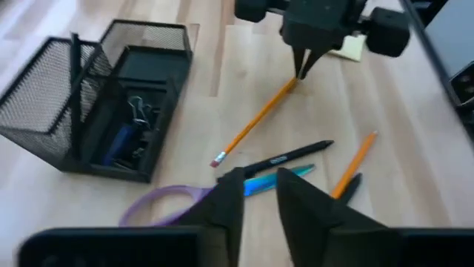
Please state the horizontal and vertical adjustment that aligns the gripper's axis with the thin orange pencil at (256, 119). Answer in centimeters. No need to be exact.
Right by 1 cm / down by 3 cm.

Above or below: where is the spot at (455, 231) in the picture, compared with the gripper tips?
Below.

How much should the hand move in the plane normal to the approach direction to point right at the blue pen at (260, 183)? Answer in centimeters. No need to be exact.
Right by 1 cm / down by 8 cm.

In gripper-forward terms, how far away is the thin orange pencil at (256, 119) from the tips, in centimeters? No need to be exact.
Approximately 19 cm.

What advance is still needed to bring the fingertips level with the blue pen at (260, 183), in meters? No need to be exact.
Approximately 0.13 m.

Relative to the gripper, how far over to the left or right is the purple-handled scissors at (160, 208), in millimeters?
Left by 92 mm.

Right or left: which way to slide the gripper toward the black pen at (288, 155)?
Right.

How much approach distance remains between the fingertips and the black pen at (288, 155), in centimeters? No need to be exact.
Approximately 15 cm.

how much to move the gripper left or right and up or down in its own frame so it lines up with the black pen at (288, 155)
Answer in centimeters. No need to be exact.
Right by 5 cm / down by 6 cm.

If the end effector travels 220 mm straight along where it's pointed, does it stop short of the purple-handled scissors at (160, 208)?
No.

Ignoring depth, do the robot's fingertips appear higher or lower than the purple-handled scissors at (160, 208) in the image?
Higher.

